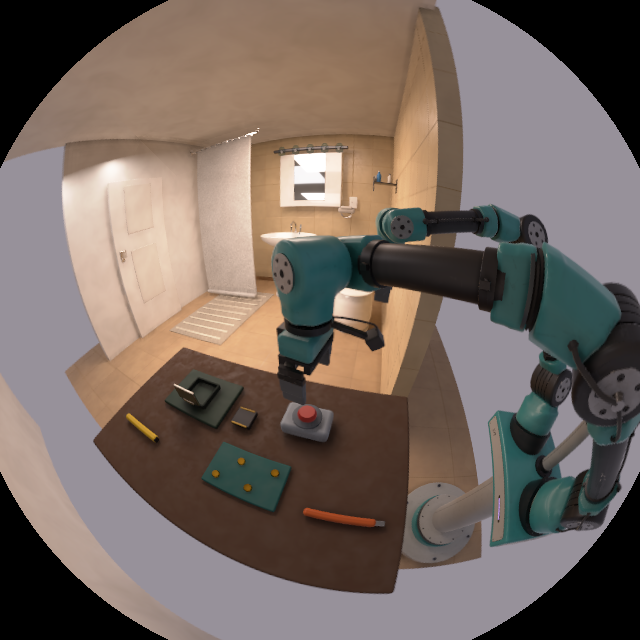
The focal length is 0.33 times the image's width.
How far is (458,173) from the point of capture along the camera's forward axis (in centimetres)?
57.1

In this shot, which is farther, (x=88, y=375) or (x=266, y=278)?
(x=266, y=278)

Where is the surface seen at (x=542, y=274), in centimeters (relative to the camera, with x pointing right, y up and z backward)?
(16.9, 3.4, -9.5)

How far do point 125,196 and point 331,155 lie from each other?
9.396 ft

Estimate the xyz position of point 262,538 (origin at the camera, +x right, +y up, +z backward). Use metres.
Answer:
(-0.121, -0.459, -0.267)

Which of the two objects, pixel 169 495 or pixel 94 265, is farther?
pixel 94 265

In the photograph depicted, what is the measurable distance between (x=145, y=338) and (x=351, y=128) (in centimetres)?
407.5

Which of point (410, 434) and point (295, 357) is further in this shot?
point (410, 434)

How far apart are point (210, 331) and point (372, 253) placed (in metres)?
2.568

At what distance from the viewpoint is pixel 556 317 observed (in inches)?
3.44

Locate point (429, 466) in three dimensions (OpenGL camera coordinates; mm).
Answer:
(728, -973, -1052)

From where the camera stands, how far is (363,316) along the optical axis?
2.283 metres

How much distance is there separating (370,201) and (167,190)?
306.8 cm

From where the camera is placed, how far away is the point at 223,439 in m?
0.484

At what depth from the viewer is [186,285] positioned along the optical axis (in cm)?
298.9

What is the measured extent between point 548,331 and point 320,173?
342.7 centimetres

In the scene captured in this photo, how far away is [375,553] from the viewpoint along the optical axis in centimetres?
23.7

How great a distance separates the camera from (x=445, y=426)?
4.315 feet

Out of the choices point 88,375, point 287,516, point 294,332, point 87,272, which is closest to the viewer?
point 294,332

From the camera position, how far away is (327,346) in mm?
340

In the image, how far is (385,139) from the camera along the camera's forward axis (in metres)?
2.315

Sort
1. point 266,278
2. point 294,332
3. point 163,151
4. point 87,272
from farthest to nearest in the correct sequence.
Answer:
point 266,278
point 163,151
point 87,272
point 294,332

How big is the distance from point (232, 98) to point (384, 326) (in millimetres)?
2983
